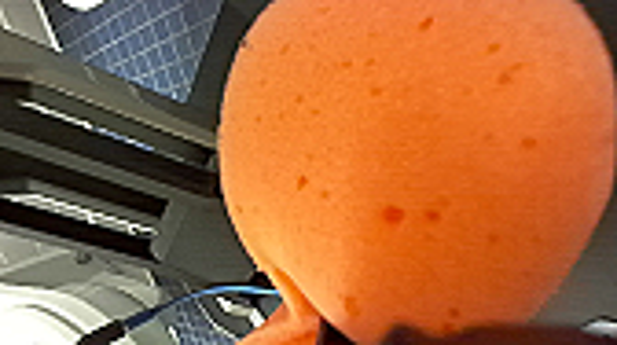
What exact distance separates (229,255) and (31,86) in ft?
0.580

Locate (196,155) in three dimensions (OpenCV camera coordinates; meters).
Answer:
(-0.080, -0.015, 0.247)

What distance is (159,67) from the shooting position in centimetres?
81.4

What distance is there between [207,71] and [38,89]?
266 millimetres

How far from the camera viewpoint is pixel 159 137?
9.25 inches

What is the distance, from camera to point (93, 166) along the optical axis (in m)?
0.194

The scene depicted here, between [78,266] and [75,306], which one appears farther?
[78,266]

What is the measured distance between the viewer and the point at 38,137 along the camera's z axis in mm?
185

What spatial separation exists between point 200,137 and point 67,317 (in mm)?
525

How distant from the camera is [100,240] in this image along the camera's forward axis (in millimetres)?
247

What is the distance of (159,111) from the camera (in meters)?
0.229

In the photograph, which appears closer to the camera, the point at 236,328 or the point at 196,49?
the point at 236,328

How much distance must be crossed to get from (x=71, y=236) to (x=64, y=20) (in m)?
1.005

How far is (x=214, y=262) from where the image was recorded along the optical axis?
0.262 m

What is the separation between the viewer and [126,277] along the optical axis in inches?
41.38

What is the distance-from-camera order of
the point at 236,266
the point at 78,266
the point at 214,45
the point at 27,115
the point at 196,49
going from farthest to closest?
1. the point at 78,266
2. the point at 196,49
3. the point at 214,45
4. the point at 236,266
5. the point at 27,115

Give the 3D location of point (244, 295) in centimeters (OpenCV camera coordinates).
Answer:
(-5.1, 11.0, 29.4)

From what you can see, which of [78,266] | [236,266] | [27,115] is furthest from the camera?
[78,266]

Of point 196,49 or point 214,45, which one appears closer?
point 214,45

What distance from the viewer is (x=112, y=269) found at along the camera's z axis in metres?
1.028

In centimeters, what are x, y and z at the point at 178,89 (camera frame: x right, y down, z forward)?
(-30.7, -21.6, 80.8)

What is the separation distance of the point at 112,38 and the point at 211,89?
2.017 ft

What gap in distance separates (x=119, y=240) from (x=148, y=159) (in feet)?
0.289
